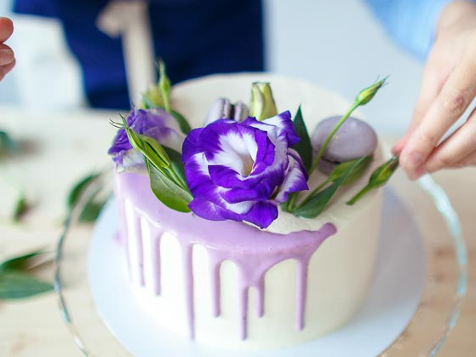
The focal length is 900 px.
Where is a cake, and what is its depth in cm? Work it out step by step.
Position in the image: (239, 232)
Endpoints: (163, 68), (316, 336)
Apparent size = sqrt((316 - 163)**2 + (336 - 68)**2) = 309 px
Physical size ~ 19.6 cm
Depth = focal length * physical size / apparent size = 900 * 19.6 / 309 = 57.1 cm
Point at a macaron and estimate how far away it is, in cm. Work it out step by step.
Position in the image: (343, 141)
Endpoints: (312, 148), (376, 134)
Apparent size = sqrt((376 - 312)**2 + (148 - 134)**2) = 66 px
Physical size ~ 4.3 cm
Depth = focal length * physical size / apparent size = 900 * 4.3 / 66 = 58.6 cm
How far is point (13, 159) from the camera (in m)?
0.772
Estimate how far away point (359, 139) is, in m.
0.588
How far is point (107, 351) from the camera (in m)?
0.587
